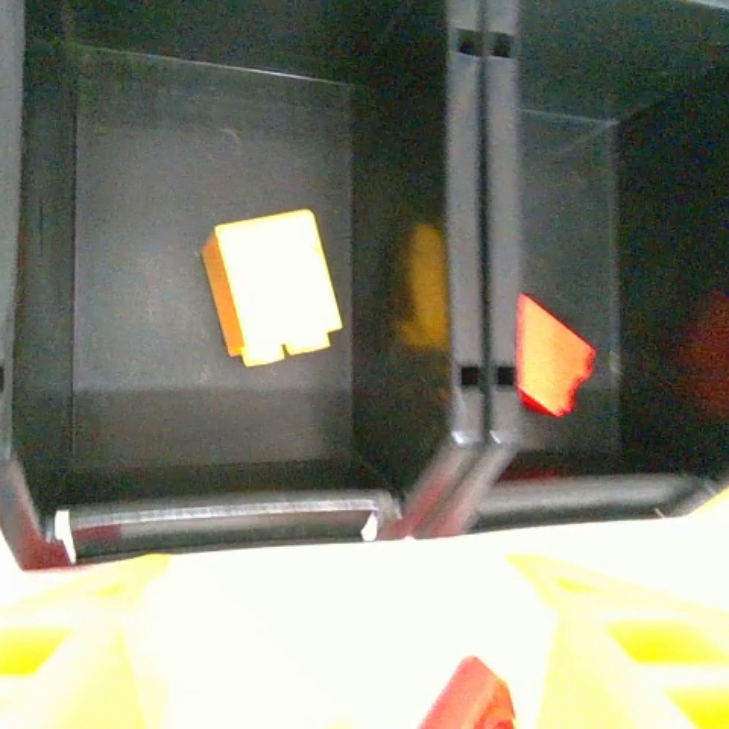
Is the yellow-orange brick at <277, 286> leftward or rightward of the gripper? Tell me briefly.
Left, judging by the image.
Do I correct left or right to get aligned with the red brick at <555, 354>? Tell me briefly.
Right.
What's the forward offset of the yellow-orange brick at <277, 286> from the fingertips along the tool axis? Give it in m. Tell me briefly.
Close to 0.109 m.
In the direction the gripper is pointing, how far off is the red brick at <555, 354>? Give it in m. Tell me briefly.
Estimated 0.144 m.
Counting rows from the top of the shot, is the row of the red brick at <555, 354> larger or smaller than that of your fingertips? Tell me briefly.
The row number is smaller for the red brick at <555, 354>.
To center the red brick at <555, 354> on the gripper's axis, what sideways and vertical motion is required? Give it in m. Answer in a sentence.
You'd move 0.086 m right and 0.026 m down.
